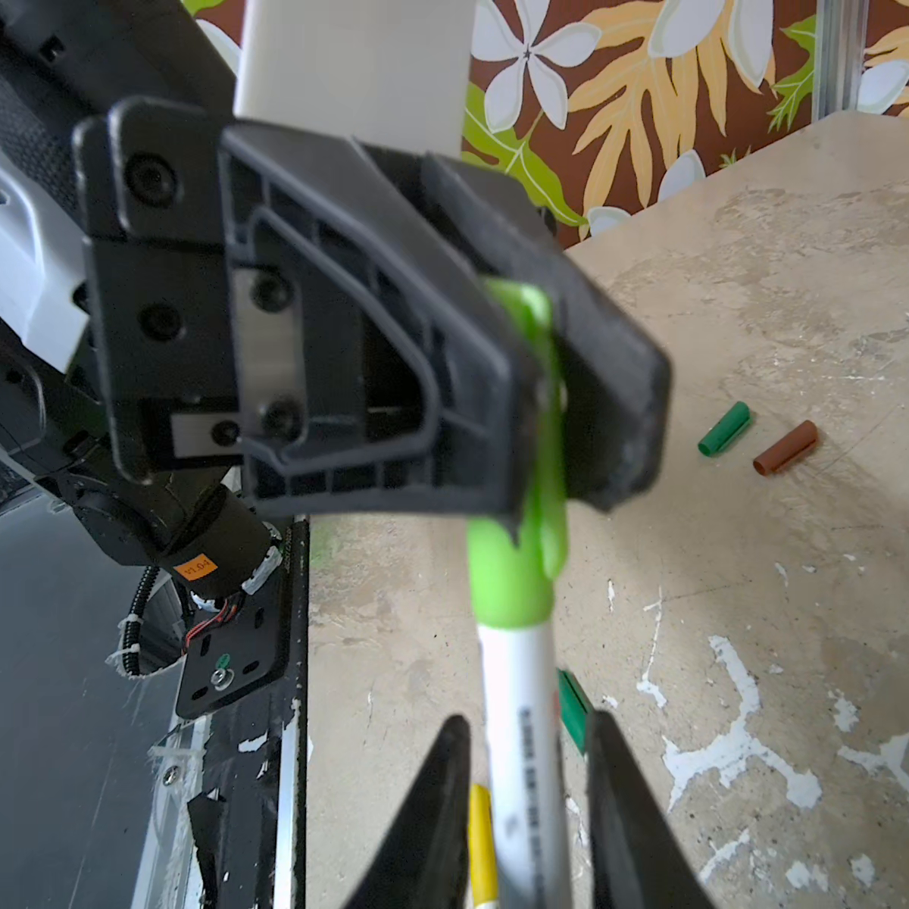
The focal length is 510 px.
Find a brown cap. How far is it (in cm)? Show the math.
Pixel: (803, 437)
Edge pixels: (756, 471), (817, 429)
Size in pixels = sqrt((817 - 756)^2 + (471 - 429)^2) = 74 px
True size: about 4.3 cm
Distance = focal length * true size / size in pixels = 510 * 4.3 / 74 = 29.6 cm
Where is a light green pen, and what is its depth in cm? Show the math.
Pixel: (515, 573)
Edge pixels: (471, 594), (553, 593)
Size in pixels = sqrt((553 - 471)^2 + (594 - 593)^2) = 82 px
True size: about 1.0 cm
Distance = focal length * true size / size in pixels = 510 * 1.0 / 82 = 6.2 cm
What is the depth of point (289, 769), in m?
0.281
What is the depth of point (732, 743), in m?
0.221
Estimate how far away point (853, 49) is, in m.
0.604
